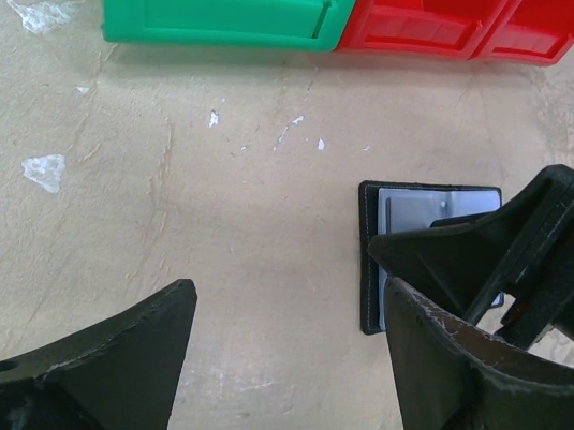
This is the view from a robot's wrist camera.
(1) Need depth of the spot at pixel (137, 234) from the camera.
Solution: Around 21.2 cm.
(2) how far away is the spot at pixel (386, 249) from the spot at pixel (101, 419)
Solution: Around 19.0 cm.
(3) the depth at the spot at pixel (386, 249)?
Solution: Around 24.4 cm.
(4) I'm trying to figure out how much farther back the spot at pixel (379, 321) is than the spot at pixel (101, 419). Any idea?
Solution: Around 19.9 cm.
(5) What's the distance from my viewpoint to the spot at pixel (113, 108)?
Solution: Around 20.7 cm.
